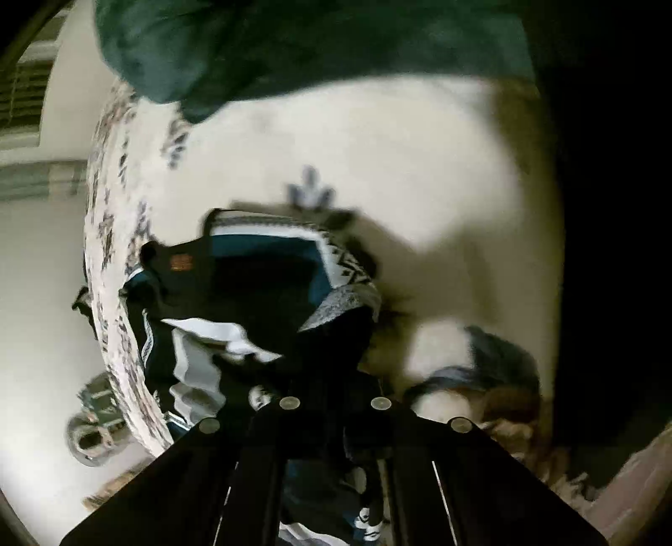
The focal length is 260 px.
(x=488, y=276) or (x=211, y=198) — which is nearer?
(x=488, y=276)

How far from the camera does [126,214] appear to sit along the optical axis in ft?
1.337

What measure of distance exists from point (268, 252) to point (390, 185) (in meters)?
0.097

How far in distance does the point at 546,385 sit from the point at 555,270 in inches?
2.91

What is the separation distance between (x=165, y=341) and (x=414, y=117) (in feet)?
1.280

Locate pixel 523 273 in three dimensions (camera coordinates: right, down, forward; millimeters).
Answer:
(108, -6, 120)

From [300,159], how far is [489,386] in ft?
0.691

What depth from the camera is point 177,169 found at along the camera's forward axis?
10.64 inches

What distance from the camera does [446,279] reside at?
0.474ft

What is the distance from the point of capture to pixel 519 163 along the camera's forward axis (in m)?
0.110

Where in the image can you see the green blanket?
[293,46]

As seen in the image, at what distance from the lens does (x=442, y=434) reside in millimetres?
66

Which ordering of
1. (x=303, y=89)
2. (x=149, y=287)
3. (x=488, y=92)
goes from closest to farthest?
(x=488, y=92)
(x=303, y=89)
(x=149, y=287)

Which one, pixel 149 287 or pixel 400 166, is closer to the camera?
pixel 400 166

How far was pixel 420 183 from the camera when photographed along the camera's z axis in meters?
0.144

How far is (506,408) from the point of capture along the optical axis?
0.421ft

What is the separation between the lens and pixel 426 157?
0.139m

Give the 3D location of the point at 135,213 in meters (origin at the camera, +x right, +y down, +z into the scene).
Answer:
(-0.383, -0.135, 0.371)
